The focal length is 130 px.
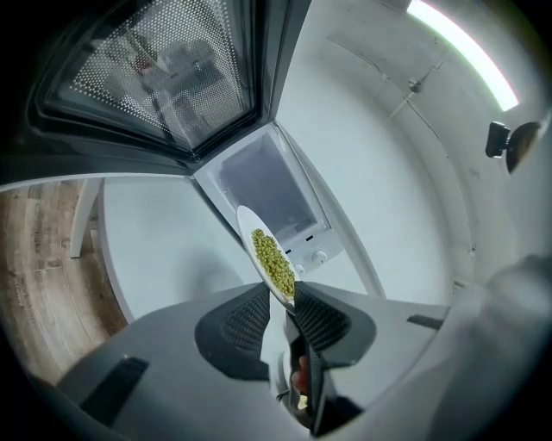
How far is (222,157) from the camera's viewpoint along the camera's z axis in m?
0.275

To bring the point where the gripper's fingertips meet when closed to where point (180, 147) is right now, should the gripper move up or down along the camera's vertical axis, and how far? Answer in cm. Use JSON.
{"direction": "up", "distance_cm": 17.4}

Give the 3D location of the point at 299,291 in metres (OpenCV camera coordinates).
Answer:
(0.018, 0.058, 0.097)

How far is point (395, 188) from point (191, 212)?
195.4cm

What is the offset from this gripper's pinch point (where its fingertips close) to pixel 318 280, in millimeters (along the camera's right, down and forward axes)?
(470, 649, 1282)

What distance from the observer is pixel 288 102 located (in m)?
1.373

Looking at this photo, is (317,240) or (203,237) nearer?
(203,237)

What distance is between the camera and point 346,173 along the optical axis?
4.299ft

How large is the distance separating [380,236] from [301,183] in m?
1.494

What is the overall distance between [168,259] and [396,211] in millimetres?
1936

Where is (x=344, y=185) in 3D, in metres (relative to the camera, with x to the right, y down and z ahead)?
(0.736, -0.380, 1.311)

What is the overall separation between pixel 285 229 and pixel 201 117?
1.241ft

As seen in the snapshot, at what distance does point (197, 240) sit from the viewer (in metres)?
0.210

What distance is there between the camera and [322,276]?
1391 mm

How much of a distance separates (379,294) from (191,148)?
2.159m

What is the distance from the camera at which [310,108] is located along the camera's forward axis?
1.351 m

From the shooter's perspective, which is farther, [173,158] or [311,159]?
[311,159]

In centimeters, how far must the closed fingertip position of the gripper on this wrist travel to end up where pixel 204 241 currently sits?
18.8

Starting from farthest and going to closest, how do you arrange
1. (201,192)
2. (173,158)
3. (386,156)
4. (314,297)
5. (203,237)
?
(386,156), (201,192), (203,237), (173,158), (314,297)

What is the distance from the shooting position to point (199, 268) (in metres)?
0.177

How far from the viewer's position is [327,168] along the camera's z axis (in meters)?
1.326

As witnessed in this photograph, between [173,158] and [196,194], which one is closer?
[173,158]

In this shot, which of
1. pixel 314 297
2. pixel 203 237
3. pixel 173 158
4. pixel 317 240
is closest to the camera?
pixel 314 297

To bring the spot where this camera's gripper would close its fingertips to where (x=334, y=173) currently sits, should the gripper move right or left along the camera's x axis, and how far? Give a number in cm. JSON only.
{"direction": "right", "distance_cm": 61.6}

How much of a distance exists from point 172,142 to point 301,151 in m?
1.462

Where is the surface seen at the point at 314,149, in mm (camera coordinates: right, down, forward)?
(418, -805, 1340)

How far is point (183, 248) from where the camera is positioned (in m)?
0.168
